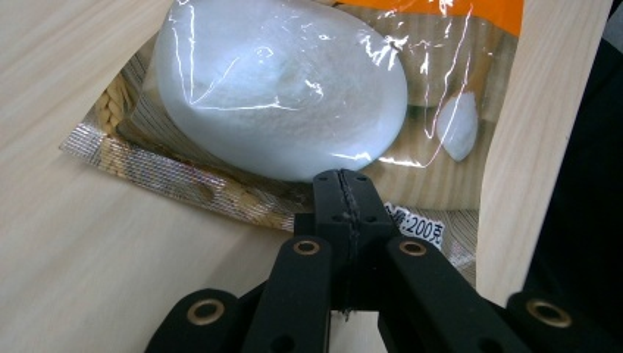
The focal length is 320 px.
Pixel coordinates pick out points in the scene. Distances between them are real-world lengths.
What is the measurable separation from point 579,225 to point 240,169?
0.255 m

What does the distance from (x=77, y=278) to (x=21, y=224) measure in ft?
0.093

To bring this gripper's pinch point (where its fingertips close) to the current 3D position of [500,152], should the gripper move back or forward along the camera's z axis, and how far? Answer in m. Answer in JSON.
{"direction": "forward", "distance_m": 0.040}

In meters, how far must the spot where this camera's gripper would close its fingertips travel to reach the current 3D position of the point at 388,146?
0.026

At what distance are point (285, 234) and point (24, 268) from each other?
0.285ft

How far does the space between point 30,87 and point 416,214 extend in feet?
0.526

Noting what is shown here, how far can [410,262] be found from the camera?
0.067 meters

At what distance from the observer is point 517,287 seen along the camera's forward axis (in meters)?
0.128

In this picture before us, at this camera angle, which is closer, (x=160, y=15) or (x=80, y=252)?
(x=80, y=252)

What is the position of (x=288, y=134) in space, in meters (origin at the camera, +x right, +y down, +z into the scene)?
(-0.008, -0.015, 0.115)

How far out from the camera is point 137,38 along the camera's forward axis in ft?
0.481

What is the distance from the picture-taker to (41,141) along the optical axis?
12.1cm

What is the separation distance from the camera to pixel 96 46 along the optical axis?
14.2cm

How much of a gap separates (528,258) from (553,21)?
161 millimetres

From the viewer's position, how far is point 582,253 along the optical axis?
22.4cm

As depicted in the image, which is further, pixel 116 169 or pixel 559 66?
pixel 559 66

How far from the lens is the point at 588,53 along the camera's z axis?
193 mm

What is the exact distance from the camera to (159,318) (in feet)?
0.345

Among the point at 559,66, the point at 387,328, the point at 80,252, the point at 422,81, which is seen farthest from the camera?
the point at 559,66

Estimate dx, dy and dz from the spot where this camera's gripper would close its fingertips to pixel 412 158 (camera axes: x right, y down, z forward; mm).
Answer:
(29, -15, 9)

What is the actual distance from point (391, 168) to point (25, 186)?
0.133 m

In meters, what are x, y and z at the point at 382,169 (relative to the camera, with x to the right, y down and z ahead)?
(0.026, -0.002, 0.115)

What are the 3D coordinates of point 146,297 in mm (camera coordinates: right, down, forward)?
(-56, 41, 107)

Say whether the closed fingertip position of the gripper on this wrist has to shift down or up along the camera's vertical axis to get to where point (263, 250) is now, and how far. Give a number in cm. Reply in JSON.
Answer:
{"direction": "down", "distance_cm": 2.0}

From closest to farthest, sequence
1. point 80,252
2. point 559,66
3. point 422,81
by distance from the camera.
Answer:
point 80,252 < point 422,81 < point 559,66

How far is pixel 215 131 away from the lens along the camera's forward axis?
10.5 cm

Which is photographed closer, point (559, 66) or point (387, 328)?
point (387, 328)
